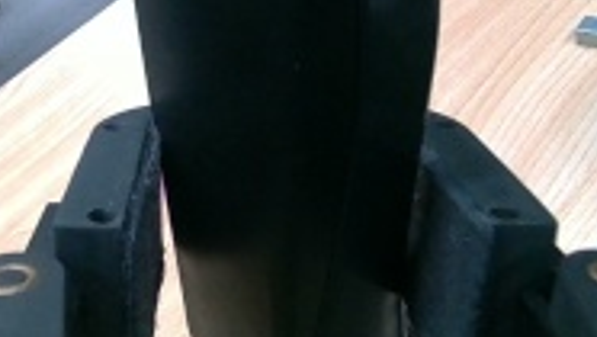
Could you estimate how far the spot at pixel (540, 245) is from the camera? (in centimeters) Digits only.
7.5
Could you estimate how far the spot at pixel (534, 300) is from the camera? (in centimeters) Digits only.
7.6
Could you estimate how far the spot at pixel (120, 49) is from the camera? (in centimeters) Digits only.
53.1
